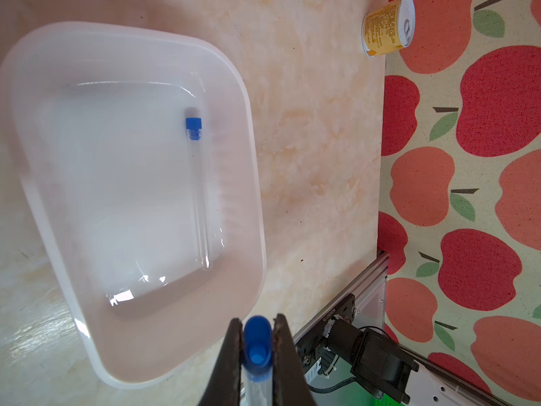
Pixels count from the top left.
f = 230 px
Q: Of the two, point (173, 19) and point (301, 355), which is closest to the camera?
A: point (173, 19)
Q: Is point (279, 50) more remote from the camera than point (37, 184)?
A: yes
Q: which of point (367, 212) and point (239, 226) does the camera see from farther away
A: point (367, 212)
